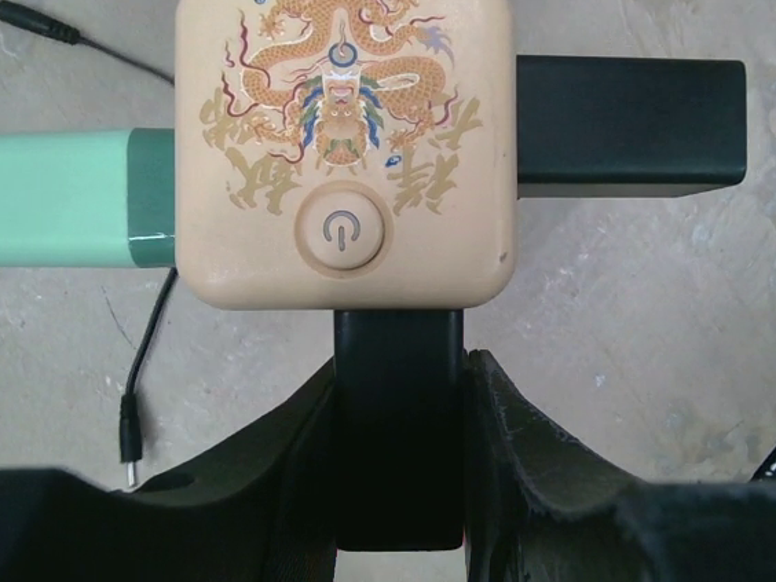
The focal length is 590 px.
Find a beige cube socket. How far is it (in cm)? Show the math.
Position in the image: (346, 183)
Opposite edges: (176, 139), (515, 139)
Size in pixels = 515 - 176 = 339 px
Actual size ~ 5.4 cm
Depth = focal length * actual size / size in pixels = 590 * 5.4 / 339 = 9.4 cm
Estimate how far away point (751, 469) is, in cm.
28.9
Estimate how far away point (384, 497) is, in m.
0.11
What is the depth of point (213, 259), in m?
0.09
